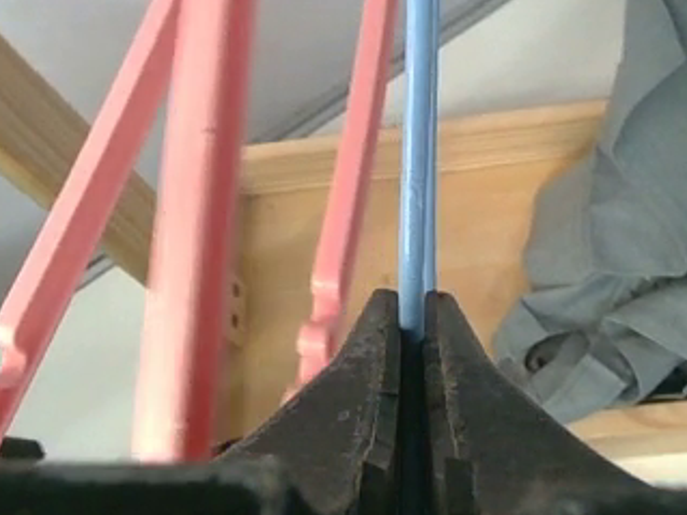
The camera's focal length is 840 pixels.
> what depth is the spot at pixel (513,110) at
(Unit: meters)
0.591 meters
> Could you estimate how far the spot at pixel (530,18) is from the camera in meters?
0.689 meters
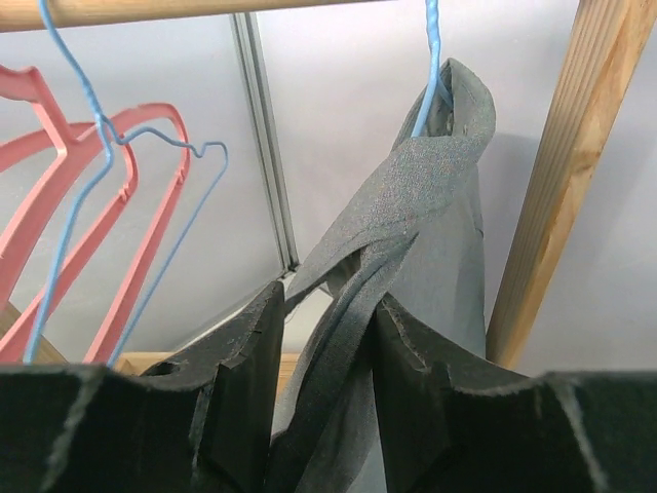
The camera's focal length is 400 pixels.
> what depth is the spot at pixel (435,190) at
(Unit: meters)
0.136 meters
> Could you estimate how far the spot at pixel (296,42) is from the camera in meters?
0.582 meters
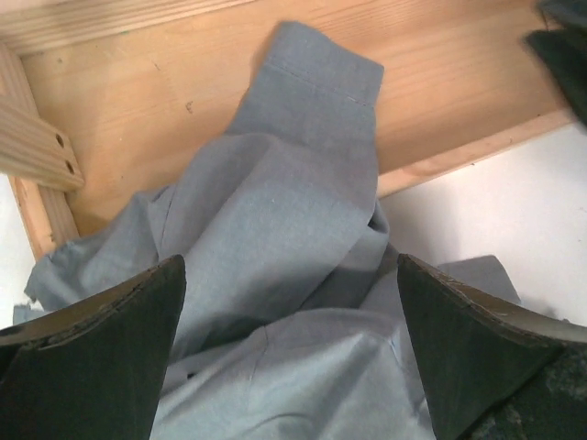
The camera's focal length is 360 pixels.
> what depth is the spot at pixel (231,270) at
(Unit: meters)
0.235 meters
> Could you estimate how far the spot at pixel (516,242) is from the camera in meters?
0.364 meters
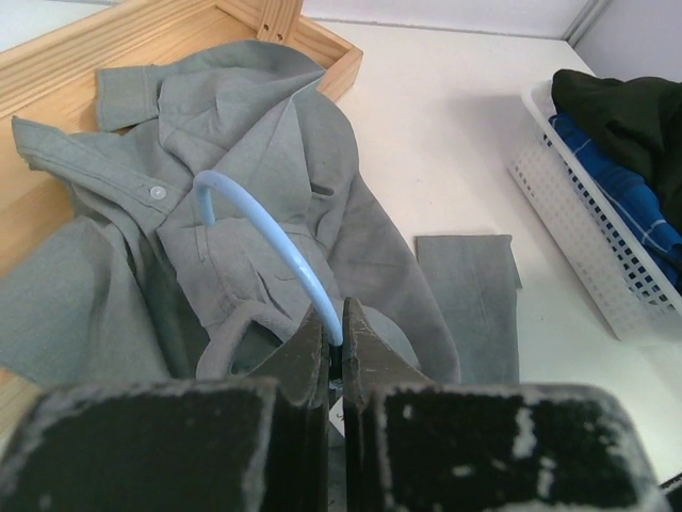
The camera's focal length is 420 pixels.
> what depth is the spot at pixel (240,282) at
(Unit: meters)
0.279 meters
> Could you estimate how far the spot at pixel (530,194) is from the camera in meters?
0.534 meters
